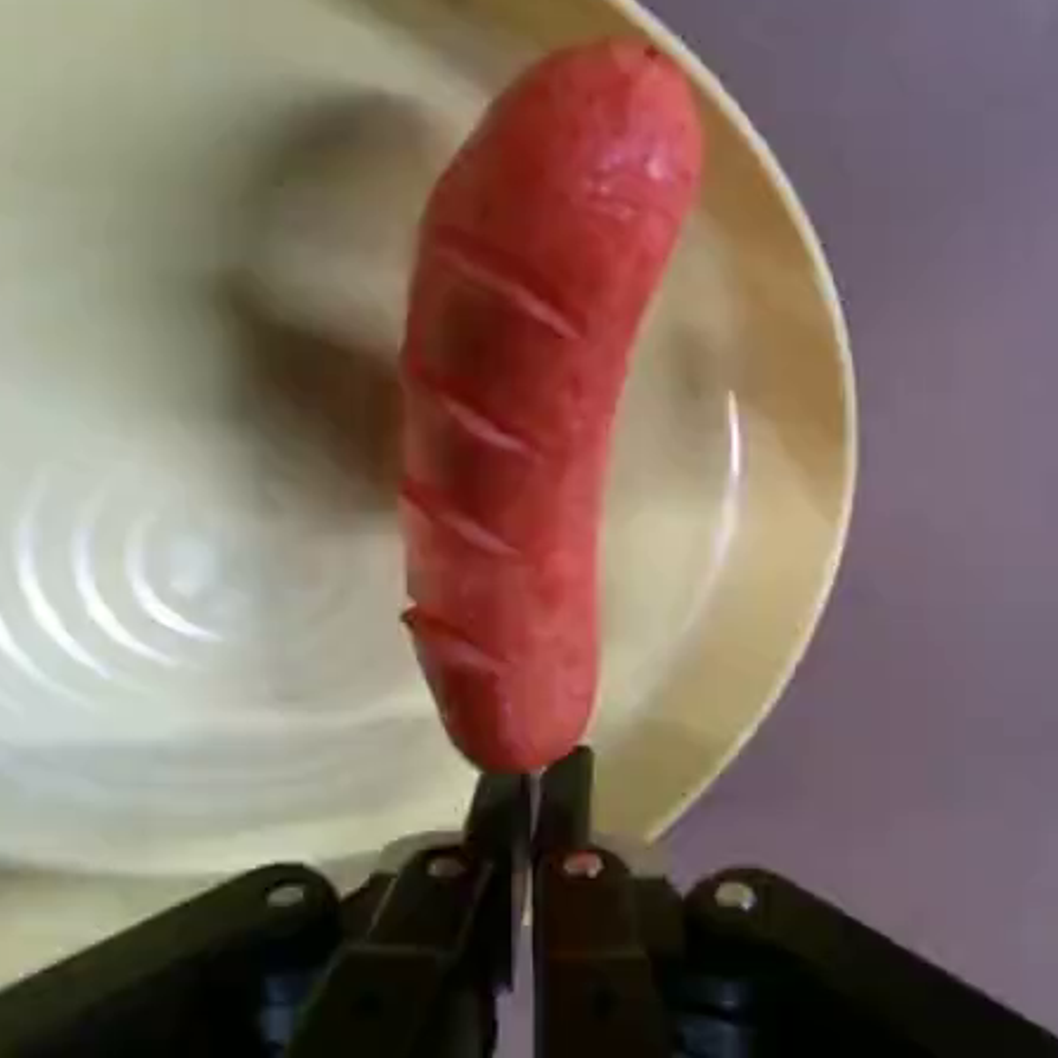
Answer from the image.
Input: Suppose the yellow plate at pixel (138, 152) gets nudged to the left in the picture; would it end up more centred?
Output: No
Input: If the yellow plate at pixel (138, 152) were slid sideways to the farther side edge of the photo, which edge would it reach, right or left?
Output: Right
